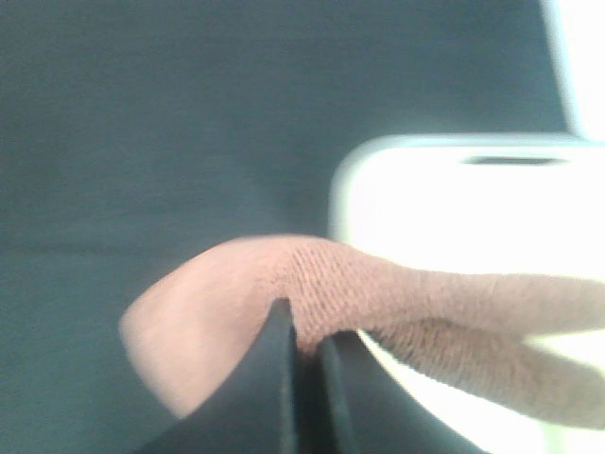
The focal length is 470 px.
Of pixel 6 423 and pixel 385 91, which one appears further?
pixel 385 91

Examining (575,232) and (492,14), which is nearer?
(575,232)

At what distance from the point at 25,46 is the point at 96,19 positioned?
0.341 ft

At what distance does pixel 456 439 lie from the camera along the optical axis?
63 mm

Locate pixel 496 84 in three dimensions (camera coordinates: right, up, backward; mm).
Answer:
(238, 155, -586)

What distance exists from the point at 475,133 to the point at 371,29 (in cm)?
19.9

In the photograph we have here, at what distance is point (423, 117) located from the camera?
0.575m

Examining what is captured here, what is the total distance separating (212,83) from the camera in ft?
2.011

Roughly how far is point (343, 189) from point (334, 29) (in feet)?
0.769

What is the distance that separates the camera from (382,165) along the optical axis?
1.815 feet

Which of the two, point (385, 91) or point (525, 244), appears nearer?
point (525, 244)

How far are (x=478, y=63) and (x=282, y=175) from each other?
28.7cm

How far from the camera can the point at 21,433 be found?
46.8 centimetres

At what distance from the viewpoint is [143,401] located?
473 millimetres

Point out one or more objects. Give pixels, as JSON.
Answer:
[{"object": "pinkish-brown towel", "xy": [378, 294]}]

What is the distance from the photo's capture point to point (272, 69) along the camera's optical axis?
0.616m

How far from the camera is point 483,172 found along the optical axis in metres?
0.541

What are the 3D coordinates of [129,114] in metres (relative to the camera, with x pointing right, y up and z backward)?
(-0.220, 0.121, -0.603)
